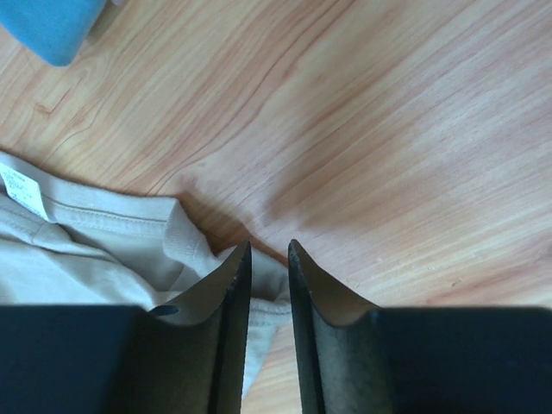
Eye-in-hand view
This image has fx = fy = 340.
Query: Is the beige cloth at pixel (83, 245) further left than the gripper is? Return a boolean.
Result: True
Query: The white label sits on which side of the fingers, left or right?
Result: I'm going with left.
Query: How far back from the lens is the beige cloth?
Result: The depth is 7.4 inches.
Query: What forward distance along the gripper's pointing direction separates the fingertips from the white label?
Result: Looks like 1.6 inches.
